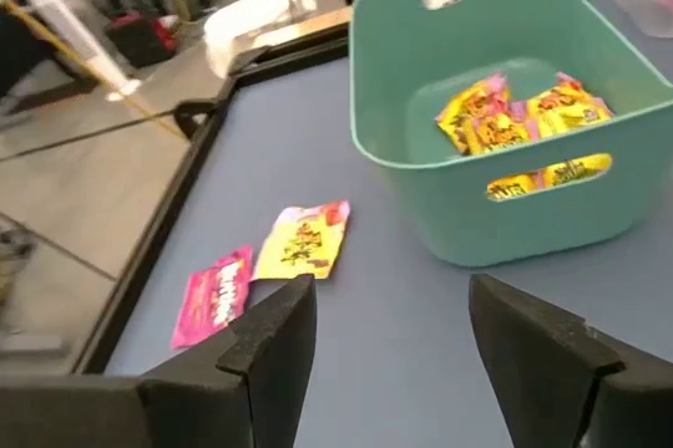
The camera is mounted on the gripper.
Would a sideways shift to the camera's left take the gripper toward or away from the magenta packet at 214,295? toward
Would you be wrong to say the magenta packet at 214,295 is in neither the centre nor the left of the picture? yes
